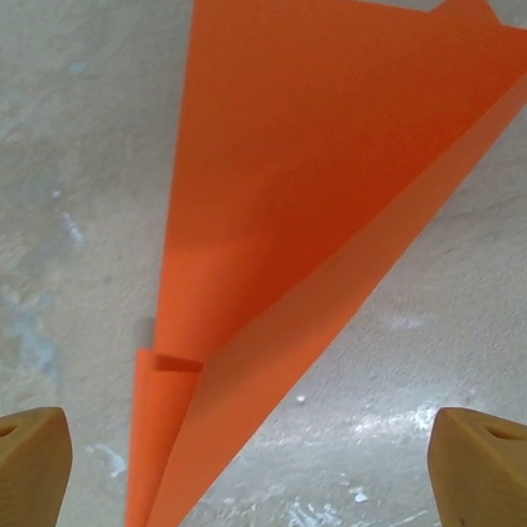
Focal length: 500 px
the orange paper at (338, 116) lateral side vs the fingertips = right
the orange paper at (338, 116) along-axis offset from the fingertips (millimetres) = 65
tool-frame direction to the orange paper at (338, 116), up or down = up
